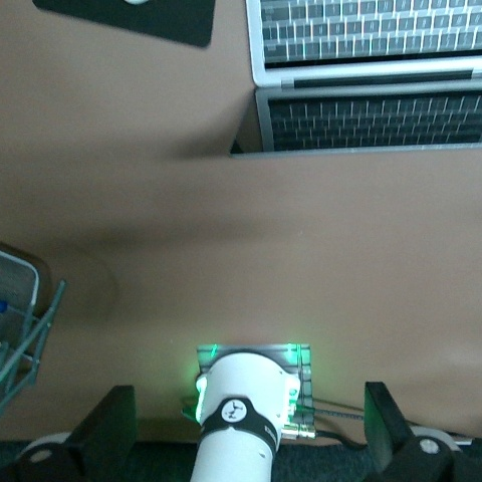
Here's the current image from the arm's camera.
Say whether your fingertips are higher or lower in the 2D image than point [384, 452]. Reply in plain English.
The fingertips are higher in the 2D image.
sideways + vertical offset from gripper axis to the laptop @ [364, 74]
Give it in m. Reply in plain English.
The sideways and vertical offset from the gripper's axis to the laptop @ [364, 74] is 0.112 meters right and 0.235 meters up.
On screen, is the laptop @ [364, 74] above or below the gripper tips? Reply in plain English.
In the picture, the laptop @ [364, 74] is above the gripper tips.
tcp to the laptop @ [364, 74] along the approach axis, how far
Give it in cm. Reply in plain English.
In the gripper's forward direction, the gap from the tips to the laptop @ [364, 74] measures 31.0 centimeters.
